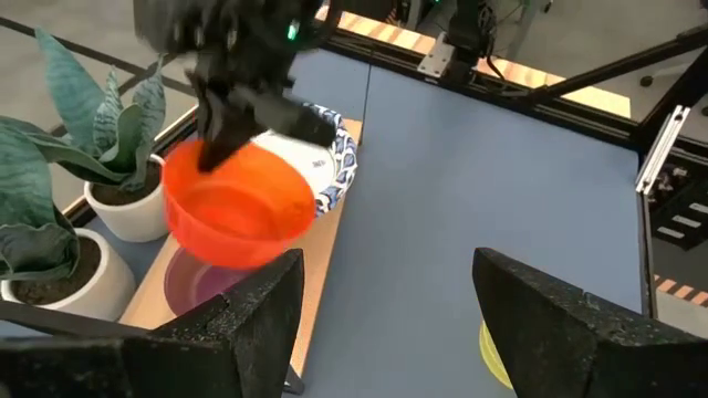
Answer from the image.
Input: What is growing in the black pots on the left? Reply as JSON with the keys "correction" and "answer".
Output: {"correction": "The pots are white, not black.", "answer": "Plants with broad green leaves"}
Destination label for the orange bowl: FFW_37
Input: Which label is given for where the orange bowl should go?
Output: The orange bowl should go to the place labelled FFW_37.
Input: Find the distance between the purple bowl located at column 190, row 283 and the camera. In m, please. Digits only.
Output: 0.371
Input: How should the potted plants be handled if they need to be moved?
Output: Grip each one gently by its white pot and keep it upright so the soil doesn't spill and the leaves aren't bent.
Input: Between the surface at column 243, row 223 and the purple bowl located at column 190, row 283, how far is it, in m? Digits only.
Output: 0.119
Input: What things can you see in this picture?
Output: I can see a robot arm holding an orange bowl, a purple bowl, a white dish with a blue patterned rim, two potted plants, part of a yellow round object, and a blue-grey table.
